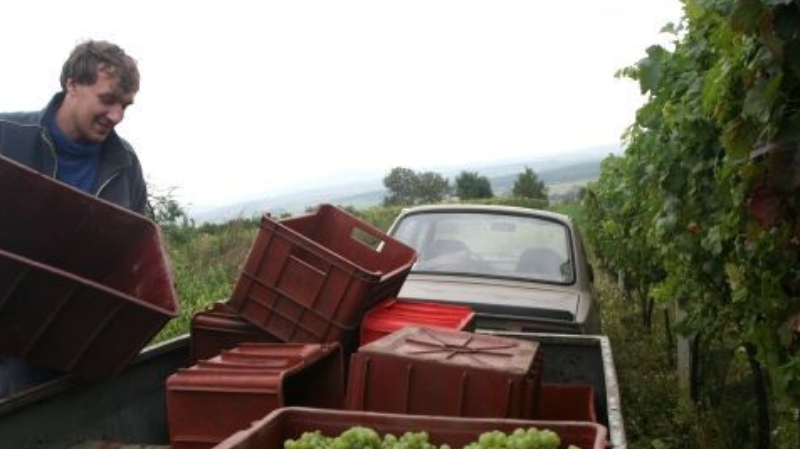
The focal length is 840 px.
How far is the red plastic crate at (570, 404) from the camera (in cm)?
346.7
